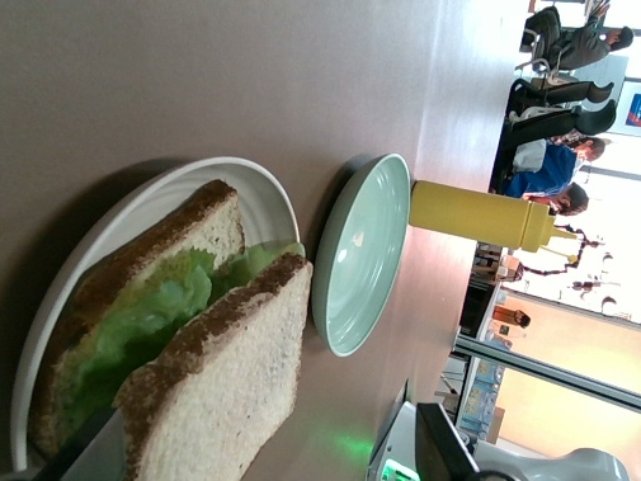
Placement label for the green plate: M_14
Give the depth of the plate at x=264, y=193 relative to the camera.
Roughly 285 mm

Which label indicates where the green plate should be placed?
The green plate should be placed at M_14.

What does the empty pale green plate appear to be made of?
It appears to be made of glazed ceramic.

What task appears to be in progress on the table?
Making a sandwich

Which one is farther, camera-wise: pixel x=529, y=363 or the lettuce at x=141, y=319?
Pixel x=529, y=363

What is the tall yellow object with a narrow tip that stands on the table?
It is a squeeze bottle.

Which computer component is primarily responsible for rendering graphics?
The graphics processing unit

